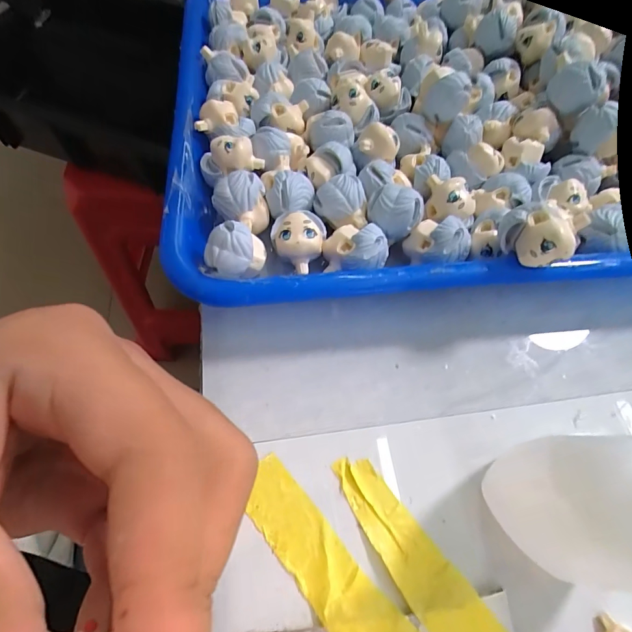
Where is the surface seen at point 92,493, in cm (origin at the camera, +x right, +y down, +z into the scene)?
(-5.6, 4.4, 9.6)

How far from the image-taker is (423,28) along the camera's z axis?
0.227 metres

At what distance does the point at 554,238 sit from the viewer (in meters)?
0.141

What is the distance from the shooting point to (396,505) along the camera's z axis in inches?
5.58

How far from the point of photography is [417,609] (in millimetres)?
125

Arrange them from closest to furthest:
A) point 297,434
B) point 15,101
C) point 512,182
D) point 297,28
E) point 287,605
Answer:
point 287,605
point 297,434
point 512,182
point 297,28
point 15,101

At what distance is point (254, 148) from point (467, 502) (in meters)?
0.178

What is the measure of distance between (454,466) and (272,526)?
73mm

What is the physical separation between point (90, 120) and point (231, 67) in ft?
1.179

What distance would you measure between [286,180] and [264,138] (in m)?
0.032

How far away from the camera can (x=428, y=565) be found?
0.436 ft

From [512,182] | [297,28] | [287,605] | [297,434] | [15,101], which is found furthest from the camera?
[15,101]

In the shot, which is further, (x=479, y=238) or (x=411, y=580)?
(x=479, y=238)

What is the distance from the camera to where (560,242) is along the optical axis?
0.141m

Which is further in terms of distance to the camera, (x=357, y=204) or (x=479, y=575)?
(x=357, y=204)

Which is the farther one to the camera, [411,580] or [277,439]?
[277,439]

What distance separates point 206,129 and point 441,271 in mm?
133

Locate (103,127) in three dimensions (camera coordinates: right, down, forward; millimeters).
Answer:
(-259, -230, 470)

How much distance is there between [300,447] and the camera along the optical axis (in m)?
0.151

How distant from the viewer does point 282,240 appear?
15.9 cm

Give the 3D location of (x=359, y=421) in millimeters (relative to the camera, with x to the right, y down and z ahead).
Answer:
(18, 43, 157)

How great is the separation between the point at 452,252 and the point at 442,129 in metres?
0.085

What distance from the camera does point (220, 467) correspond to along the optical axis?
85 millimetres
